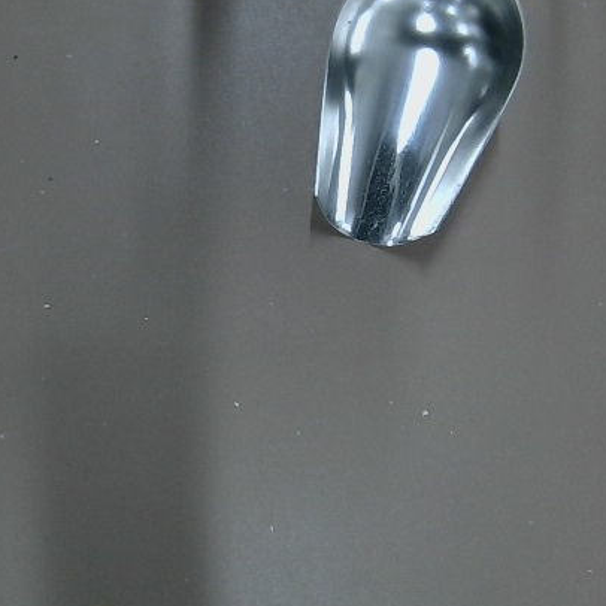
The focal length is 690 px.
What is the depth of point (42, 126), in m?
0.389
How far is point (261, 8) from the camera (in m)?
0.390
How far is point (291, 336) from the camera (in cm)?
37.9
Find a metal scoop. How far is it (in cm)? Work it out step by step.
Pixel: (420, 90)
Edges: (326, 65), (498, 123)
Size in pixels = sqrt((498 - 326)**2 + (123 - 65)**2) = 182 px
Physical size ~ 9.4 cm
Distance = focal length * physical size / size in pixels = 690 * 9.4 / 182 = 35.6 cm
